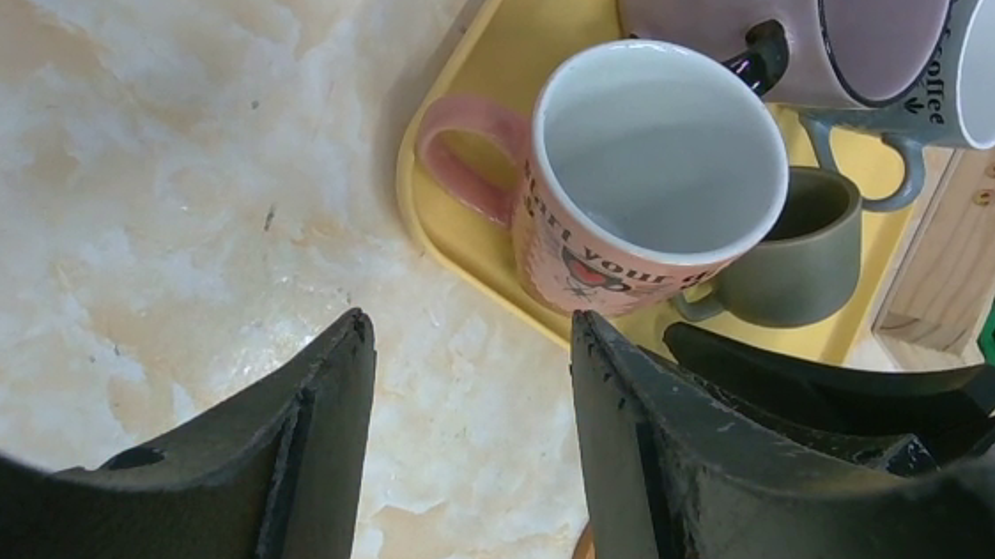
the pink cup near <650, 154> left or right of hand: right
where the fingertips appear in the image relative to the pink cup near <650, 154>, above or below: below
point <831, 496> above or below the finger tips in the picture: below
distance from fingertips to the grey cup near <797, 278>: 177 mm
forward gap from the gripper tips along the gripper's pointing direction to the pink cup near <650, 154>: 87 mm
